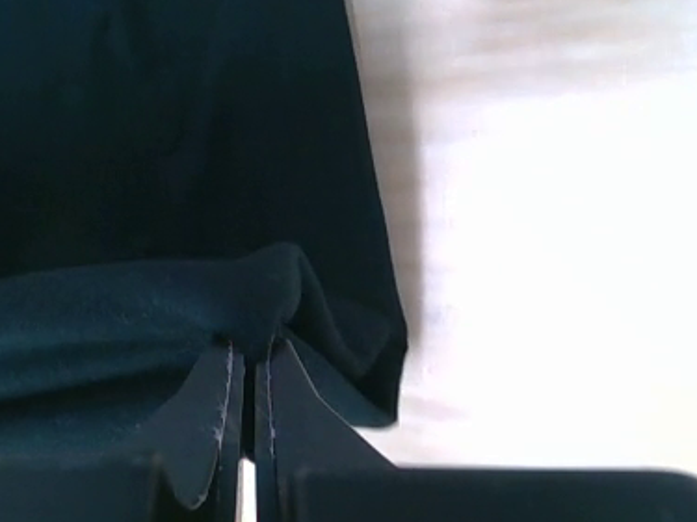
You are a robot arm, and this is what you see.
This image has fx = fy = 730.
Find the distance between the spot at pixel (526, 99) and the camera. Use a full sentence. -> The distance between the lens and the spot at pixel (526, 99) is 0.254 metres.
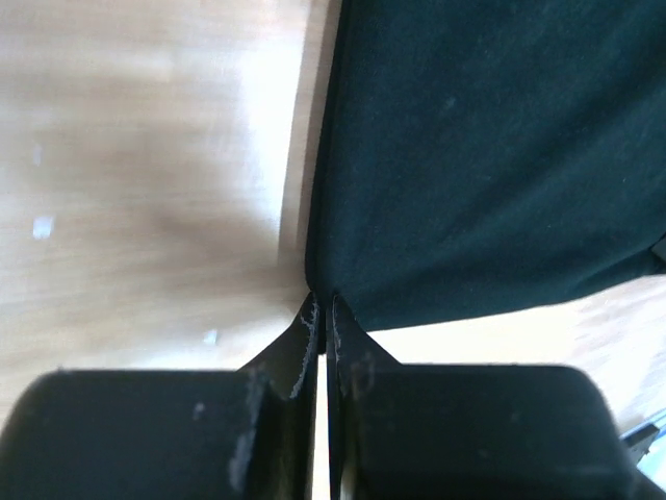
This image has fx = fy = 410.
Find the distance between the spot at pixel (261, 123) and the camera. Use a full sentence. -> The distance between the lens and the spot at pixel (261, 123) is 0.113 metres.
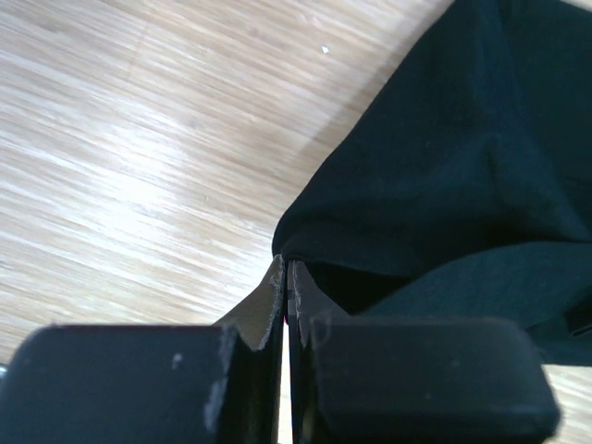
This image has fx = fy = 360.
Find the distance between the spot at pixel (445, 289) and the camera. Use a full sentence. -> The distance between the lens and the spot at pixel (445, 289) is 0.259 metres.
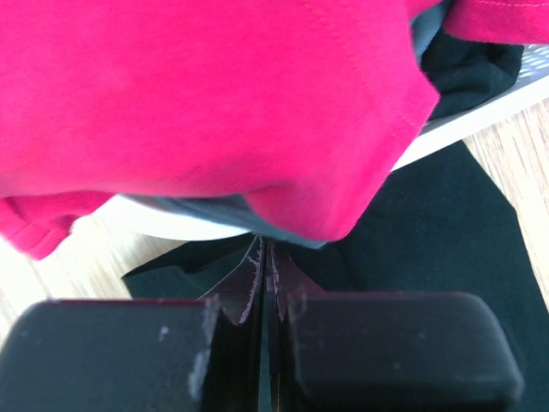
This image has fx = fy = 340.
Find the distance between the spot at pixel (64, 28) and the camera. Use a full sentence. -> The distance between the lens and the spot at pixel (64, 28) is 0.060 metres.
